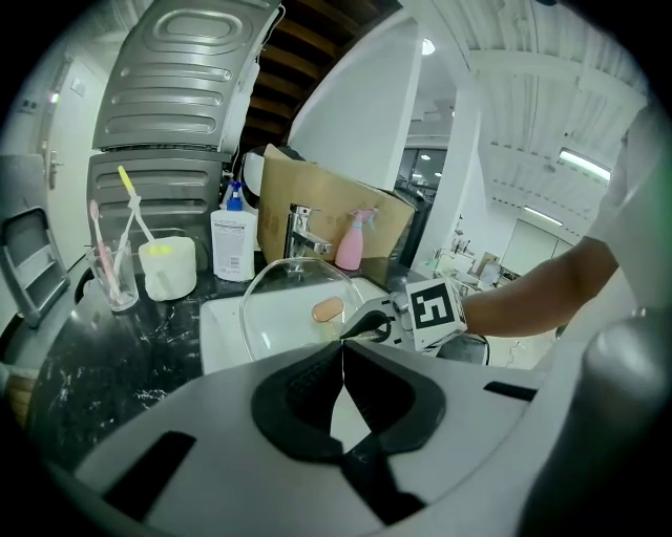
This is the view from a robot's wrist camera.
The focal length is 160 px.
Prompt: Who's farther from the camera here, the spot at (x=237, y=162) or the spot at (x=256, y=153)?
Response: the spot at (x=237, y=162)

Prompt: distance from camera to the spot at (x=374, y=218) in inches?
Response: 22.3 inches

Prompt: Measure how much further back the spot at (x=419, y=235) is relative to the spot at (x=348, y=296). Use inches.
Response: 47.8 inches

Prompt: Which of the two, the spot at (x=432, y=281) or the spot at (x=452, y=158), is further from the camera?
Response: the spot at (x=452, y=158)

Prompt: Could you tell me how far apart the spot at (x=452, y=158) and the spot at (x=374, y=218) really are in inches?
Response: 56.5 inches

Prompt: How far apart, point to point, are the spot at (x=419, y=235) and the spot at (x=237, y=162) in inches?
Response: 79.8 inches

